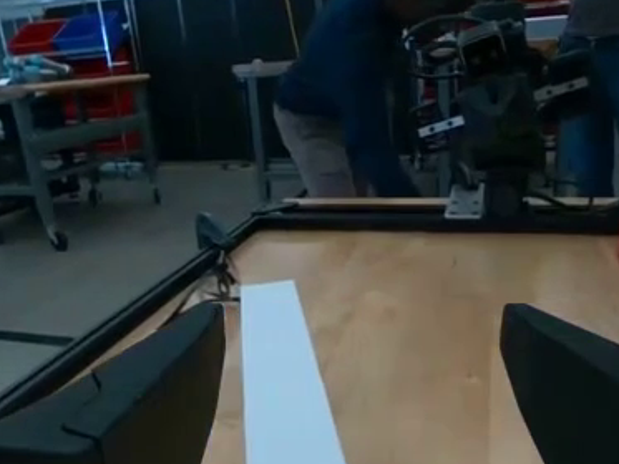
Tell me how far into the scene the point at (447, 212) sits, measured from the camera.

75.4 cm.

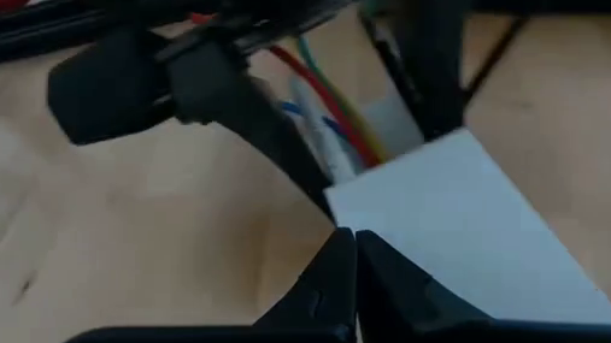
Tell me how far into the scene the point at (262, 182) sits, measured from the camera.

19.0 cm.

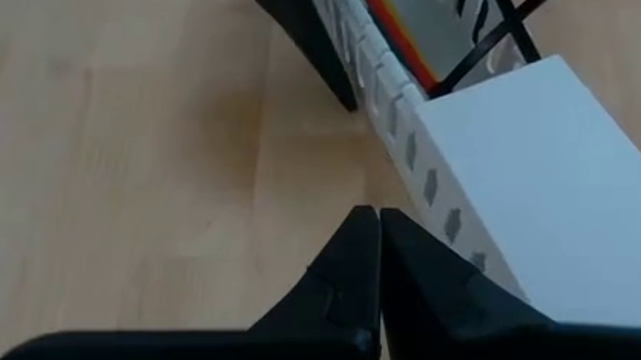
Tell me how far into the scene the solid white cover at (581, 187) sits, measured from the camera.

12.6 cm.

